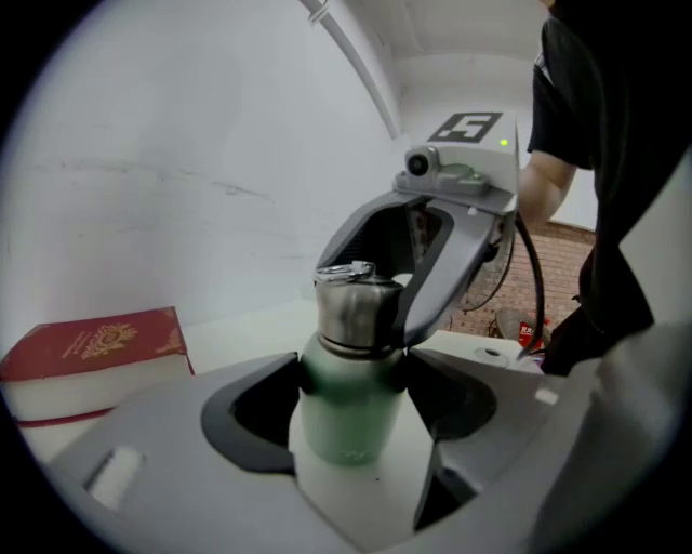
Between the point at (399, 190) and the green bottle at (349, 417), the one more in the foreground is the green bottle at (349, 417).
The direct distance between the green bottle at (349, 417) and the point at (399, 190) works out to 17.9 centimeters.
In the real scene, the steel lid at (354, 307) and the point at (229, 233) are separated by 35.8 centimeters, point to point.
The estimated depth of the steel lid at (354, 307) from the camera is 8.4 centimeters.
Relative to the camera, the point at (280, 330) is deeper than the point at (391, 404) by 20.8 centimeters.
